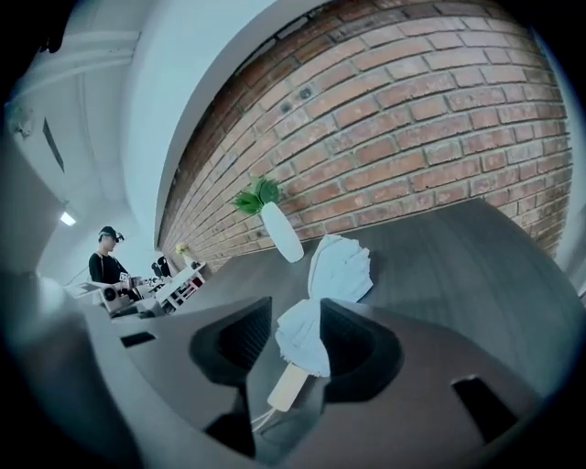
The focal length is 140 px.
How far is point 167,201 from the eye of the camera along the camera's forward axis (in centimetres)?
104.0

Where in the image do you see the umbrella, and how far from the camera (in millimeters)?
(341, 267), 216 millimeters

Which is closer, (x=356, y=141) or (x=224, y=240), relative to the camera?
(x=356, y=141)

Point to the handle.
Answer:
(287, 387)

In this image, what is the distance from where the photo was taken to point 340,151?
1.127 feet

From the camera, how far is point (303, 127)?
1.142 ft

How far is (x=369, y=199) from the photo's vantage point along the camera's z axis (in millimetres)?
374

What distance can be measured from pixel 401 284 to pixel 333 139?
1.255 feet

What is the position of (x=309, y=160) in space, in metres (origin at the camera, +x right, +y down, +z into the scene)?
(0.049, -0.216, 0.394)

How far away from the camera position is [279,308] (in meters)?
0.304

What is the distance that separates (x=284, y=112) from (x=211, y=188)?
0.525 meters

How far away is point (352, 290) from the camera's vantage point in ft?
0.665

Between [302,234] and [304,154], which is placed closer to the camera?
[304,154]

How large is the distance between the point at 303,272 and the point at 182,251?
1.509m

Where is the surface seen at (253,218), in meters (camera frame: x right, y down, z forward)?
(-0.184, -0.059, 0.624)

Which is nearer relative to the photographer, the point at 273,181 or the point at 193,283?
the point at 273,181

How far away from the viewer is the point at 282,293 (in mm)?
345

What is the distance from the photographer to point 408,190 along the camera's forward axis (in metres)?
0.309

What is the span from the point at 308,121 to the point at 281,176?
7.69 inches
